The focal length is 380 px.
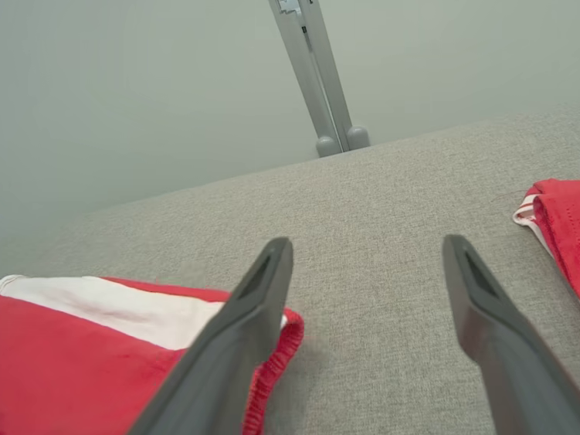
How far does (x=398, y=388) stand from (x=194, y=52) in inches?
24.39

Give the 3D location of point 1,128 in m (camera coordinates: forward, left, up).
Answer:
(0.768, 0.523, 0.162)

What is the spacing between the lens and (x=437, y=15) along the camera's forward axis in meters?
0.527

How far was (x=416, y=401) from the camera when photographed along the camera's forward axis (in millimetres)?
182

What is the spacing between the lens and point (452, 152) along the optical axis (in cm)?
34.3

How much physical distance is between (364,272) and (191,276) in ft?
0.470

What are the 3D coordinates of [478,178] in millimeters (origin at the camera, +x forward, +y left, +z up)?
(297, -156, 33)

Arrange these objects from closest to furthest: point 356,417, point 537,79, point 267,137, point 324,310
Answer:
point 356,417
point 324,310
point 537,79
point 267,137

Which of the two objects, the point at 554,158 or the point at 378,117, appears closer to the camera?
the point at 554,158

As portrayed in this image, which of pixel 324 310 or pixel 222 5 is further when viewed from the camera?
pixel 222 5

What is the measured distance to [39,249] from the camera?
0.469 metres

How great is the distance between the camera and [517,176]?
0.923ft

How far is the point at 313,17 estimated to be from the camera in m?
0.580

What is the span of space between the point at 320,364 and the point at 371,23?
519mm

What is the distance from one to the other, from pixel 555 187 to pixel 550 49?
1.391 ft

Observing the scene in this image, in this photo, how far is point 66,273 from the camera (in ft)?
1.312

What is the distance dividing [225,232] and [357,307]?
0.162 meters

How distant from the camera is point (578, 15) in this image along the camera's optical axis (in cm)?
47.5

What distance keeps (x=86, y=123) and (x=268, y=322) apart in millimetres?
773

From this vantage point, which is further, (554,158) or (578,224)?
(554,158)

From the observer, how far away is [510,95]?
0.559 meters

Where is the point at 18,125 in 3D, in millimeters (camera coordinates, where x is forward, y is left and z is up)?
(761, 489, 167)

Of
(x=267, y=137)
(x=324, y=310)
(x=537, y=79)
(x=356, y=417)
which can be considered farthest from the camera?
(x=267, y=137)
